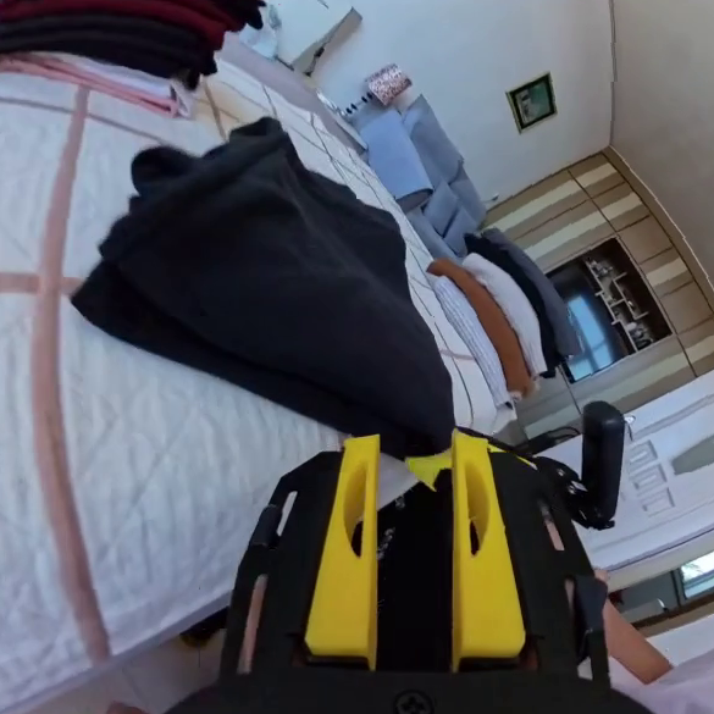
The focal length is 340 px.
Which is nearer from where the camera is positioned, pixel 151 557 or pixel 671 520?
pixel 151 557

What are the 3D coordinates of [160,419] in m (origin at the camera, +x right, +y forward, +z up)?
(-0.097, 0.153, -0.025)

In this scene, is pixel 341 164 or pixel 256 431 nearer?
pixel 256 431

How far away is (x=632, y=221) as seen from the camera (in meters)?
2.944

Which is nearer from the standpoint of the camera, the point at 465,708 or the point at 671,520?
the point at 465,708

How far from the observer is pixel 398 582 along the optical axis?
0.971 feet

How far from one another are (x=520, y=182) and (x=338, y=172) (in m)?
3.708

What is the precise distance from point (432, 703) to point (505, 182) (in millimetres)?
4300

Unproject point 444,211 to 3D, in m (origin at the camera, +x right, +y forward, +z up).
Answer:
(0.735, 2.935, 1.325)

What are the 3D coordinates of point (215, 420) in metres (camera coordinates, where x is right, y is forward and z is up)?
(-0.078, 0.179, -0.031)

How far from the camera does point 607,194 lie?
3.104 m

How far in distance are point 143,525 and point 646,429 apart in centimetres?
236.8

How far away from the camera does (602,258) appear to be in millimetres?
3269

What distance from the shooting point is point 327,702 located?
3.6cm

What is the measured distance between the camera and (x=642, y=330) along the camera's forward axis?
9.803 ft

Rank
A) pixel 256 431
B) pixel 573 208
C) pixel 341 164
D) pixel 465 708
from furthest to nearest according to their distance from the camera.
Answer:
pixel 573 208, pixel 341 164, pixel 256 431, pixel 465 708

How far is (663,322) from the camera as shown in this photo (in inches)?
111.76

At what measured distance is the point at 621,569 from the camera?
4.800 feet

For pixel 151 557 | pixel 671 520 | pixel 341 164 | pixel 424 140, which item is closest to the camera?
pixel 151 557

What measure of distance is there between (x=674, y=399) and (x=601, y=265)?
237.4cm

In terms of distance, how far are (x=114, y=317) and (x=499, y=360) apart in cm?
68.3

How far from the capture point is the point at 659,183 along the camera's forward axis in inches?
97.72

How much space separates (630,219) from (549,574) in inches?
174.87
